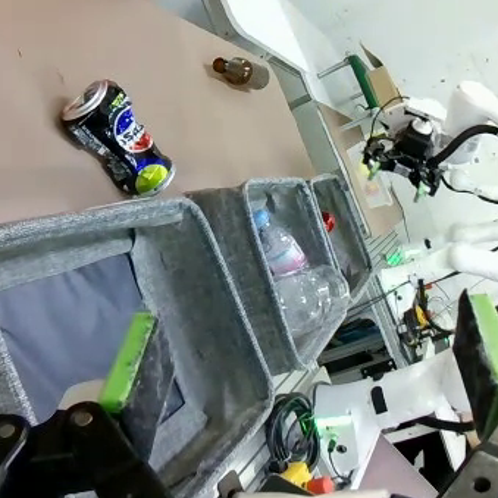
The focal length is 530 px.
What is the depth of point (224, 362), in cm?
51.7
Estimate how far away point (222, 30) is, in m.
1.27
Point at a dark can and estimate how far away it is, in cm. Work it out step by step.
Location: (100, 124)
Edges: (79, 97), (166, 185)
Span in the image = sqrt((166 - 79)^2 + (185 - 97)^2) = 124 px
Real span: about 12.9 cm
Distance = focal length * real span / span in the image = 530 * 12.9 / 124 = 55.1 cm
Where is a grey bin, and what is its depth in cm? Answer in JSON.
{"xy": [228, 209], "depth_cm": 56.6}
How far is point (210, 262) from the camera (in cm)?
51.6
